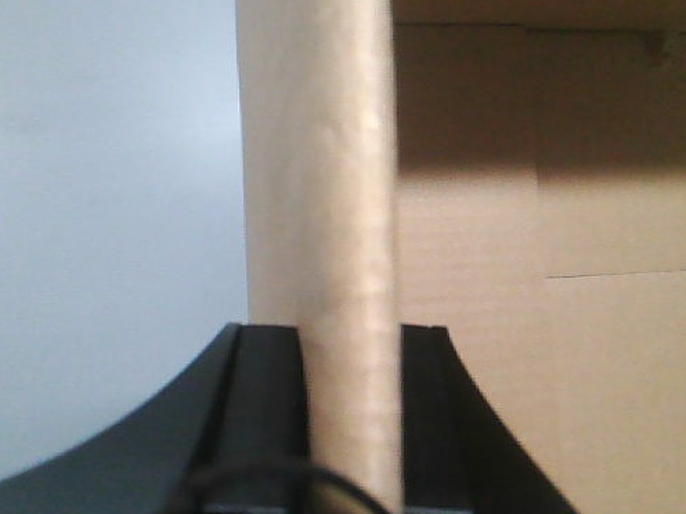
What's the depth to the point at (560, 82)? 35.4 cm
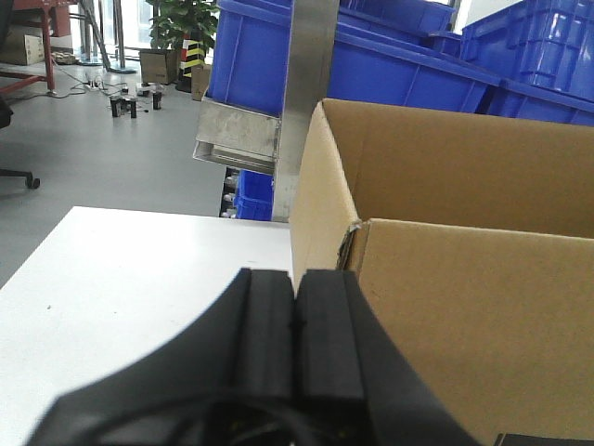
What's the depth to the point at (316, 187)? 36.6 cm
